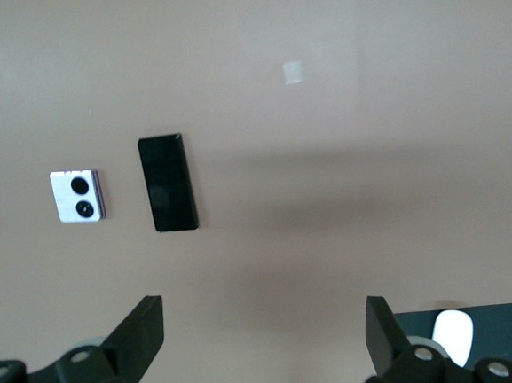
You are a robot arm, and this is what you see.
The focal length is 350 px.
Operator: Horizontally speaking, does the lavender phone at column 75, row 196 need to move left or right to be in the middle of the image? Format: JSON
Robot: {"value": "right"}
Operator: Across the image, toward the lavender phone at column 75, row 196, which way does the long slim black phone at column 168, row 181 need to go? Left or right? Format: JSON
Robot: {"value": "left"}
